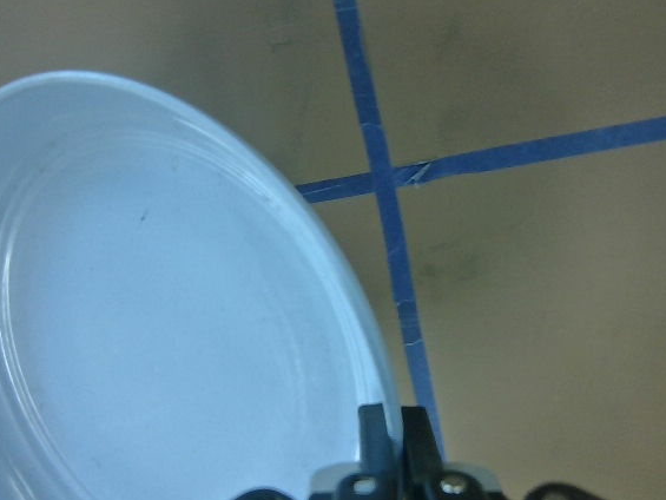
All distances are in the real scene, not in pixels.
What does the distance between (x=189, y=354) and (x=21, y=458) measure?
85 mm

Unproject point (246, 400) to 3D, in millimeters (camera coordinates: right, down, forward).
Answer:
(-31, 55, 201)

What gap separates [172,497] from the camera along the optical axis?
8.80 inches

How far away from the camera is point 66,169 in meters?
0.195

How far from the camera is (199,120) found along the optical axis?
7.35 inches

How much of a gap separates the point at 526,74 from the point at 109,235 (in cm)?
18.0

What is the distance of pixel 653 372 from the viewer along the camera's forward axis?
25.2 centimetres

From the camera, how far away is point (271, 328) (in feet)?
0.638

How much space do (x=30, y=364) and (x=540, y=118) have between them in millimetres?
235

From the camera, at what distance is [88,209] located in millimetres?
201

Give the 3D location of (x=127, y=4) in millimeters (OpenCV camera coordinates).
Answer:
(-95, -114, 256)

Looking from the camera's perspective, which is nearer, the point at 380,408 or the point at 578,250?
the point at 380,408

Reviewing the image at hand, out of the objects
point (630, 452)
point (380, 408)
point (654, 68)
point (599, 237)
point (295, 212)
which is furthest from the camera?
point (630, 452)

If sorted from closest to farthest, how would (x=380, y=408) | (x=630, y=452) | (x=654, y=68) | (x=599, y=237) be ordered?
(x=380, y=408) → (x=654, y=68) → (x=599, y=237) → (x=630, y=452)

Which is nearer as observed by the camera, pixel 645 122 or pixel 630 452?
pixel 645 122

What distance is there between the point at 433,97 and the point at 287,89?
0.219 ft

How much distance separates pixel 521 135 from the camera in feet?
0.774

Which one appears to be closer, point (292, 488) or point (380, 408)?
point (380, 408)

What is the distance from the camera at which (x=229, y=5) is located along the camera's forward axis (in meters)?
0.247

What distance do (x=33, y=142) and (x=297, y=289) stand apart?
0.332ft

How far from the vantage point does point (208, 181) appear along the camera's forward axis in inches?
7.49

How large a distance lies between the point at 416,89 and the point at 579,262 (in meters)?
0.107

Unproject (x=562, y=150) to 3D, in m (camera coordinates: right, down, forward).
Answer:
(0.100, -0.043, 0.234)
